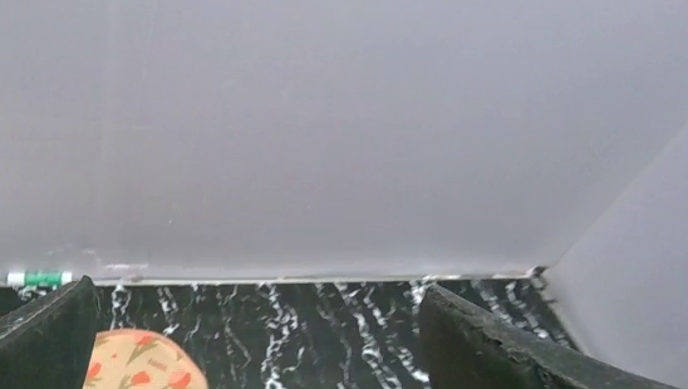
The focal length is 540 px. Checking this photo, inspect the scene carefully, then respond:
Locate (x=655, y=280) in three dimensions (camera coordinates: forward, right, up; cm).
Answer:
(89.6, 47.2, -13.4)

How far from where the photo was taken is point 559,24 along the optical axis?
702mm

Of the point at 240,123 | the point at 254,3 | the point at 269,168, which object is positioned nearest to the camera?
the point at 254,3

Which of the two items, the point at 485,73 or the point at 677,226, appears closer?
the point at 485,73

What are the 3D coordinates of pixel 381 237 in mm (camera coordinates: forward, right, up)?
(867, 55, -69)

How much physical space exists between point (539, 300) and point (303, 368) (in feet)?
1.591

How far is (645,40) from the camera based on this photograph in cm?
76.6

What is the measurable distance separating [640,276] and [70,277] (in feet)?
2.831

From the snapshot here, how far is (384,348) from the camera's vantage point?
78.9 cm

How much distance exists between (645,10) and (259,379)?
2.165 ft

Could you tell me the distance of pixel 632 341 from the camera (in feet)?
3.015

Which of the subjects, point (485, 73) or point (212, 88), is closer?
point (212, 88)

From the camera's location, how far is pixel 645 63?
792 mm

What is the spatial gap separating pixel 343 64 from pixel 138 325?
1.360ft

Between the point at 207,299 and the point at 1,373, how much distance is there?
67.7 centimetres

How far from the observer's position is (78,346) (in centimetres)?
12.4

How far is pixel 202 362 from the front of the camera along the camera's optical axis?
0.662 meters

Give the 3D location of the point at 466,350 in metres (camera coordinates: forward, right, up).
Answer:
(0.115, 0.025, -0.032)

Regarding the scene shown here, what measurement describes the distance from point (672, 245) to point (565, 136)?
0.782 feet

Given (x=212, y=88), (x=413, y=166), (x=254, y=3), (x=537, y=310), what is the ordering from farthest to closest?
(x=537, y=310) → (x=413, y=166) → (x=212, y=88) → (x=254, y=3)

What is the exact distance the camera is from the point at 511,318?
3.062 feet

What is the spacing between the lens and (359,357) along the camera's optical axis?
2.497 feet
